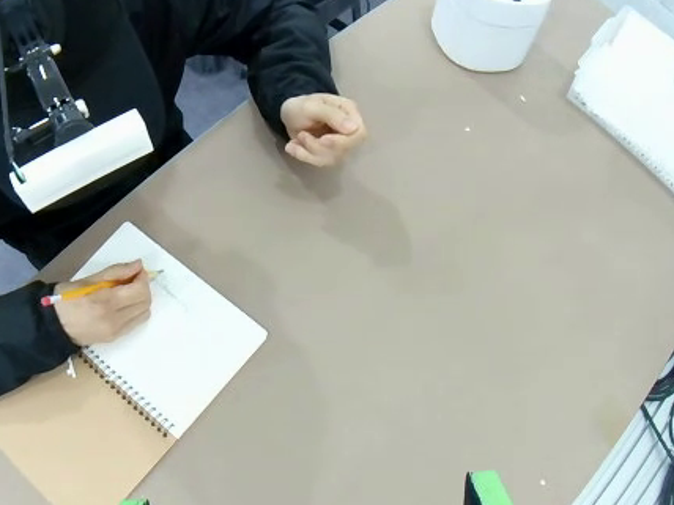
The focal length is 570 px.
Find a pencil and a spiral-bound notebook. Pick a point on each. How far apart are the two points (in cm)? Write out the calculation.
Pencil: pixel (52, 299), depth ≈ 53.5 cm
Spiral-bound notebook: pixel (84, 436), depth ≈ 56.3 cm
Offset in the image plane ≈ 14.2 cm
Depth offset = 56.3 - 53.5 = 2.8 cm
Total distance = sqrt(offset in the image plane^2 + depth offset^2) = sqrt(14.2^2 + 2.8^2) = 14.5 cm
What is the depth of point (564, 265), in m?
0.598
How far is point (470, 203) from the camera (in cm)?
62.2
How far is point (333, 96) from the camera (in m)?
0.559
